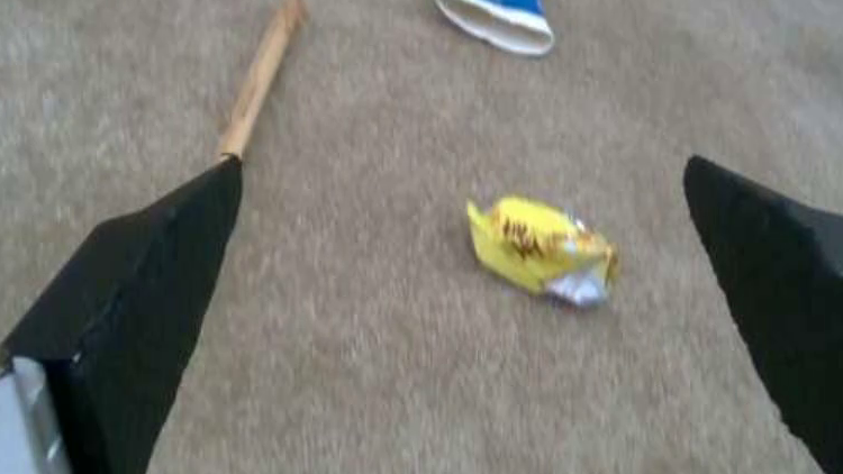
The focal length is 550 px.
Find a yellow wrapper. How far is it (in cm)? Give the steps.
Position in the image: (541, 249)
Edge pixels: (467, 212), (610, 284)
Apparent size = sqrt((610 - 467)^2 + (284 - 212)^2) = 160 px
Physical size: about 10.0 cm
Distance = focal length * physical size / apparent size = 550 * 10.0 / 160 = 34.4 cm
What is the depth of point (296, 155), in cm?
37.9
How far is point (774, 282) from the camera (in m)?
0.096
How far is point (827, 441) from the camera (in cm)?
8.5
